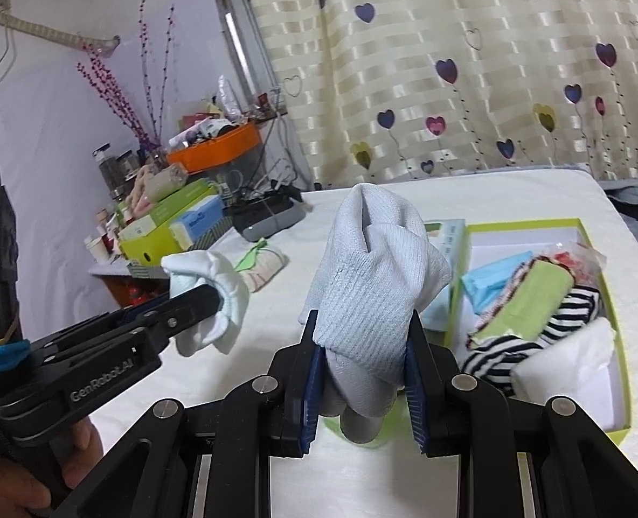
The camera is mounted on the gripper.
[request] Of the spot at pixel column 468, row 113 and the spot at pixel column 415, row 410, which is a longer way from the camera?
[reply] the spot at pixel column 468, row 113
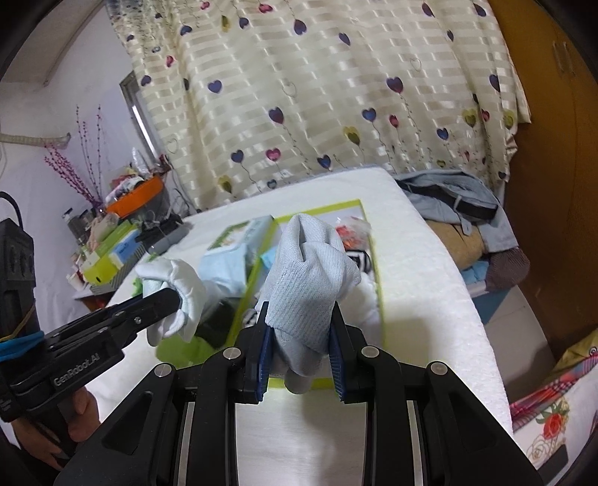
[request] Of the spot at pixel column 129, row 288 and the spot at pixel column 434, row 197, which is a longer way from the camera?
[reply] the spot at pixel column 434, row 197
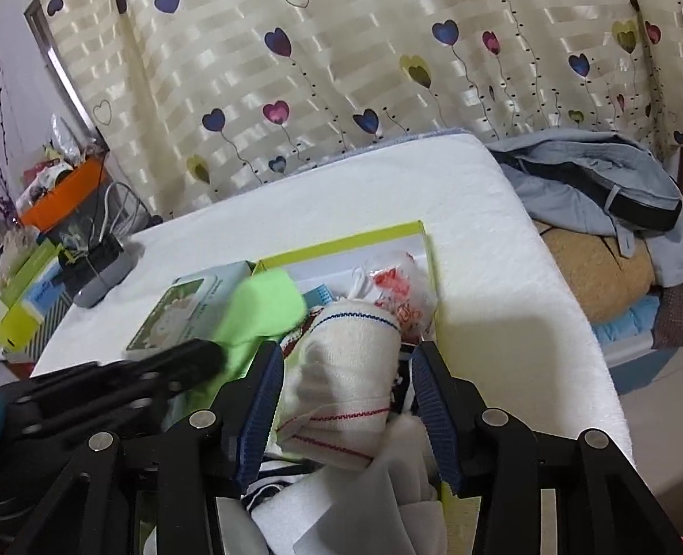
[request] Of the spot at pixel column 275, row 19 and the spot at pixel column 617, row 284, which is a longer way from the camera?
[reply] the spot at pixel column 275, row 19
